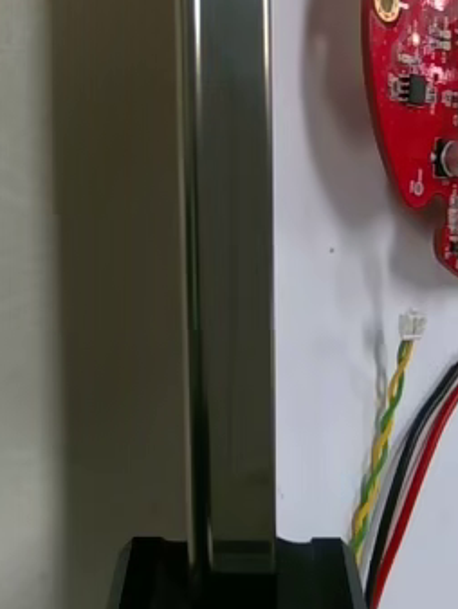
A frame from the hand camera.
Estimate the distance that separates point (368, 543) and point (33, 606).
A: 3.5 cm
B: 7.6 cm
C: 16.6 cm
B
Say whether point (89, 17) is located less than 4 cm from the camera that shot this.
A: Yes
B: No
B
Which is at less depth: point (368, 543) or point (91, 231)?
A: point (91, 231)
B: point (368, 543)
A
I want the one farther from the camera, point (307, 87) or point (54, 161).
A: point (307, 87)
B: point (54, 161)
A
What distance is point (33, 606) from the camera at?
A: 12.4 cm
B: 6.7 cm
A
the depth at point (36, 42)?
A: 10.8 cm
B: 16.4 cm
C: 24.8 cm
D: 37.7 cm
A
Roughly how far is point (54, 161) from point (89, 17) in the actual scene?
2.4 cm.
